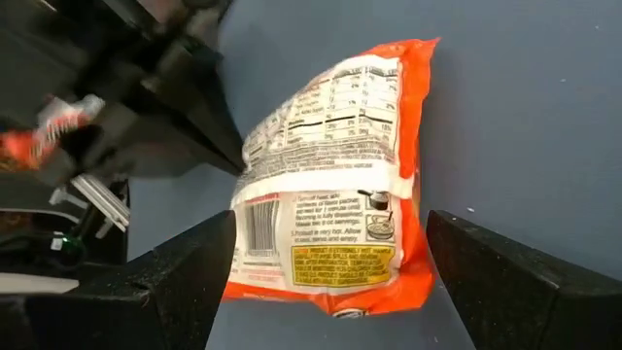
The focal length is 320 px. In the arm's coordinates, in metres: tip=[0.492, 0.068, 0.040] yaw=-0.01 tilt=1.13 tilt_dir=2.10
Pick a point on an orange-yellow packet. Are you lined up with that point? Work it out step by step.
Orange-yellow packet: pixel (331, 249)
Spot straight below the gripper: (354, 232)
Gap right in the picture ~ -0.009 m
Gap up in the picture ~ -0.004 m
Picture right, in the arm's axes = (cos(yaw), sin(yaw)) = (cos(-0.01), sin(-0.01)) = (1.000, -0.010)
Picture up, in the arm's axes = (-sin(yaw), cos(yaw)) = (0.010, 1.000)
Move = gap right * picture right + gap up * picture up = -0.009 * (1.000, -0.010) + (-0.004) * (0.010, 1.000) = (-0.009, -0.004) m
Target = tip + move = (0.492, 0.068) + (-0.009, -0.004) = (0.483, 0.064) m
Length of the move = sqrt((-0.009)**2 + (-0.004)**2) = 0.010 m
Lined up (within 0.02 m)? 0.010 < 0.02, so yes
